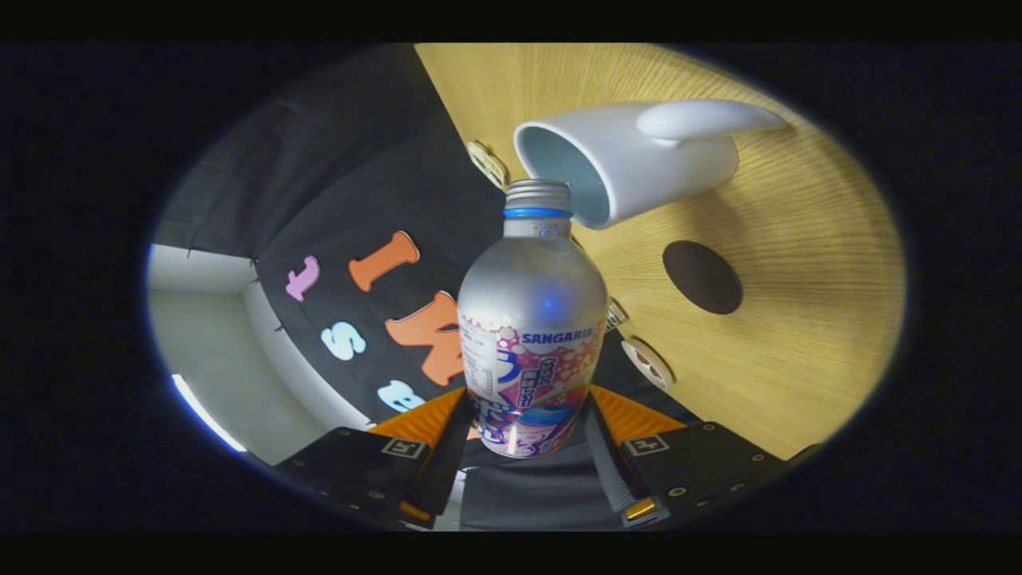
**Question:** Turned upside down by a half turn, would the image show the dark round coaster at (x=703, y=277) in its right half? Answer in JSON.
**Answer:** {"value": "no"}

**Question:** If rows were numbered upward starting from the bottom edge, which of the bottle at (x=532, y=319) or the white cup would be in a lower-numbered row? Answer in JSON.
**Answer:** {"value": "the bottle"}

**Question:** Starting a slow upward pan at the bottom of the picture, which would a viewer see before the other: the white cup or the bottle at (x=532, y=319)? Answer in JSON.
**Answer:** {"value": "the bottle"}

